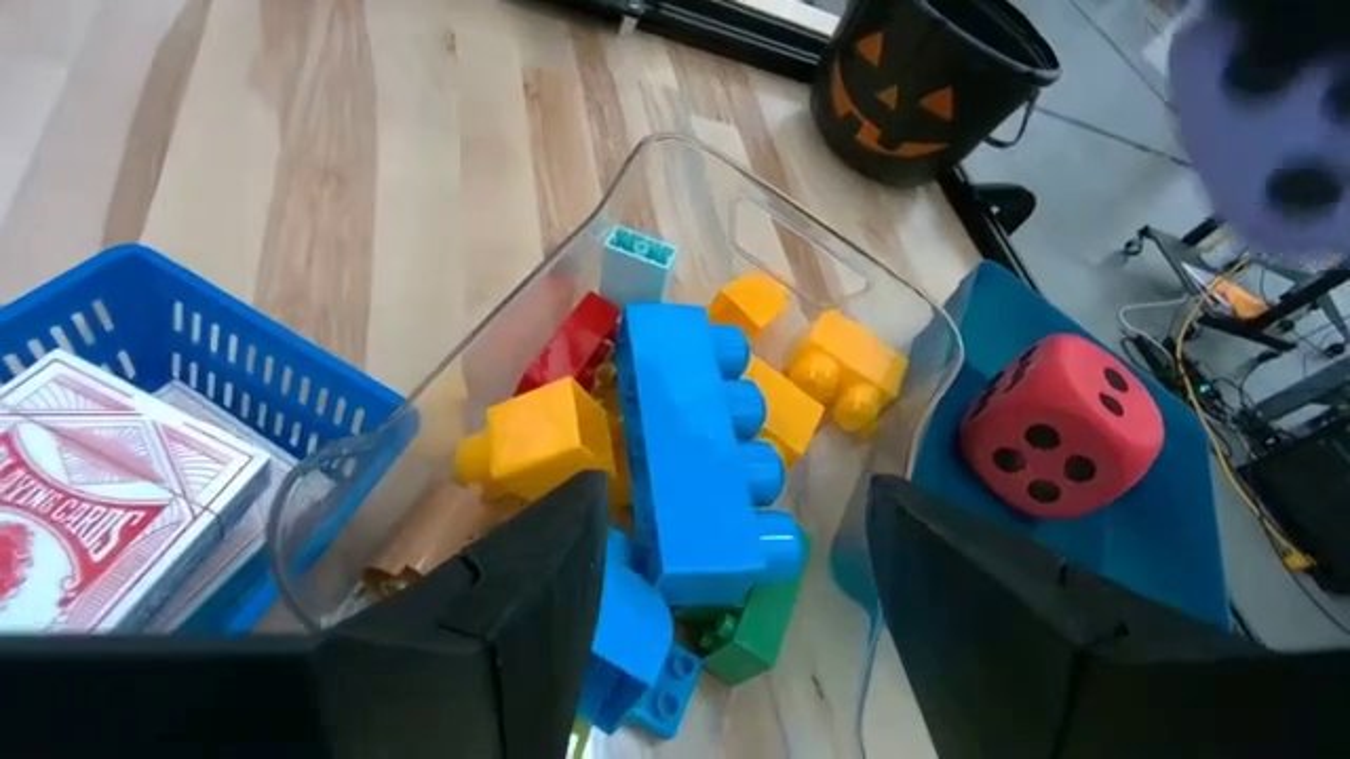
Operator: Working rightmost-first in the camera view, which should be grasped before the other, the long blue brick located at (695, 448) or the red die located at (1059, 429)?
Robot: the red die
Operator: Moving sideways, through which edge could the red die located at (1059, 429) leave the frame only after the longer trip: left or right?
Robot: left
